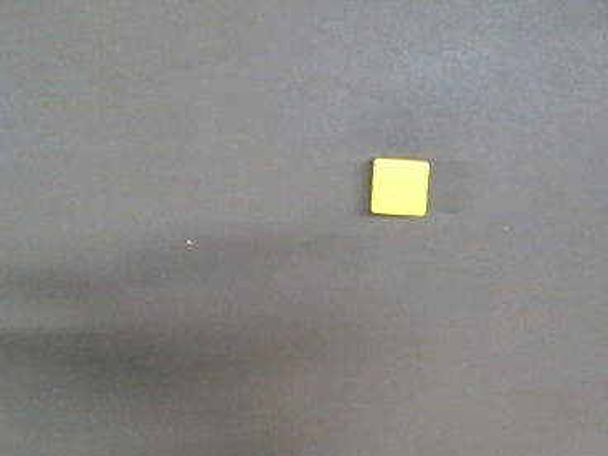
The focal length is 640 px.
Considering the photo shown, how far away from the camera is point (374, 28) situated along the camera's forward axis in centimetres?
60.1

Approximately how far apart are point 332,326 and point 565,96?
0.317 meters

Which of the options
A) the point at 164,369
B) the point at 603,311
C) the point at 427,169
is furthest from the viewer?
the point at 164,369

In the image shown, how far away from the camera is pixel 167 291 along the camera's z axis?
65.4 centimetres

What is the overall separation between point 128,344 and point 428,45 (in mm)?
420

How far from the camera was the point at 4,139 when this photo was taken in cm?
64.9

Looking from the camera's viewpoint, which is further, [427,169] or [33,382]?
[33,382]

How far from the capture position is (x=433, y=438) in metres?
0.650

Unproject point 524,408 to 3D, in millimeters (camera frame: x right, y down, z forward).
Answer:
(229, 188, 636)

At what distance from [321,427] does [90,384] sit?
245 mm

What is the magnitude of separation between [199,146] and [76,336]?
0.234 m

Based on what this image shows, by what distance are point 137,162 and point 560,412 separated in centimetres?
49.6

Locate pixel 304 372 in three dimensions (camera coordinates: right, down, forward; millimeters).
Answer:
(1, 149, 653)

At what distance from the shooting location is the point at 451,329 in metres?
0.632

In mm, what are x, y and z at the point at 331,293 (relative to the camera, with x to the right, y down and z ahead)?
(28, 66, 639)

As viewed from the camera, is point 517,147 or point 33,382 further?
point 33,382

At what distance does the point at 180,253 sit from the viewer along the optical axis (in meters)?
0.648

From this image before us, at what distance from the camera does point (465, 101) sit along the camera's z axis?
0.601m

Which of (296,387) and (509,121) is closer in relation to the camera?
(509,121)

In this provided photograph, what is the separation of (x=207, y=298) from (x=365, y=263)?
0.163 m

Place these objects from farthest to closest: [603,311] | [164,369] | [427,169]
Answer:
[164,369], [603,311], [427,169]

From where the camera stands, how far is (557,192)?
23.79 inches

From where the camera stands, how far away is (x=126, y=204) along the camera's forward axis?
2.120 ft
